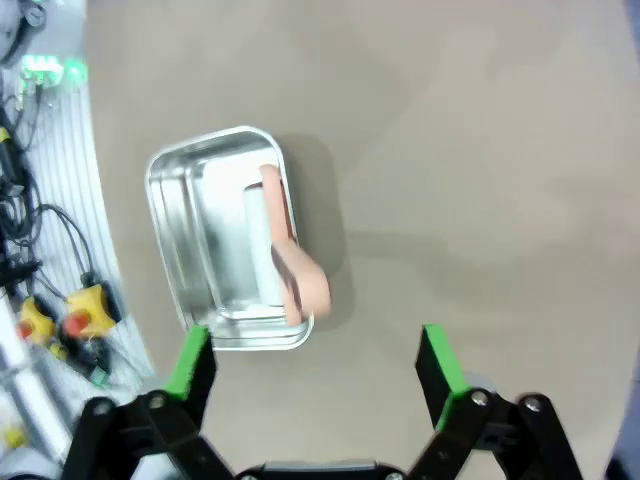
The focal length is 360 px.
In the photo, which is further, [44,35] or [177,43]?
[44,35]

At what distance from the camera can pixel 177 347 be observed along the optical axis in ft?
1.309

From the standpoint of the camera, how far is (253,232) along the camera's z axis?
0.967 feet

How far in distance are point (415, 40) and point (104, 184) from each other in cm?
36.2

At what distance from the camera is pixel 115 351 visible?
0.618m

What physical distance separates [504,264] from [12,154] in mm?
854

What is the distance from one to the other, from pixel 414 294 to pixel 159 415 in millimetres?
278

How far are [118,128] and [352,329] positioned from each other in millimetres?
332

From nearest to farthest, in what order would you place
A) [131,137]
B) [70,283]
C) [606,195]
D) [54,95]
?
[606,195] → [131,137] → [54,95] → [70,283]

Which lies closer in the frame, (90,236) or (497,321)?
(497,321)

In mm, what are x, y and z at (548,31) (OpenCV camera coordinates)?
(208, -195, 242)

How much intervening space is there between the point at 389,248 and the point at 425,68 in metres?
0.163

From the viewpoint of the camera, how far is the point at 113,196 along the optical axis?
0.367m

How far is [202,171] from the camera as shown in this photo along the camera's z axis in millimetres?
336

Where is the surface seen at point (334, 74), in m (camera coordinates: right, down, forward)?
(0.012, -0.149, 0.292)

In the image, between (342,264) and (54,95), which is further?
(54,95)

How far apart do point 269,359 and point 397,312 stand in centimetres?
14.7

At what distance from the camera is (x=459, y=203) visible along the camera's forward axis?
0.988 ft

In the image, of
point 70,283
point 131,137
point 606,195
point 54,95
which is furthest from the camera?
point 70,283

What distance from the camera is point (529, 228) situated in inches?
11.53

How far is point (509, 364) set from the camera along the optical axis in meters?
0.326

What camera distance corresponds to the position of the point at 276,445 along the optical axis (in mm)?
407

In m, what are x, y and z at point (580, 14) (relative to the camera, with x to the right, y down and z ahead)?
(0.248, -0.220, 0.228)
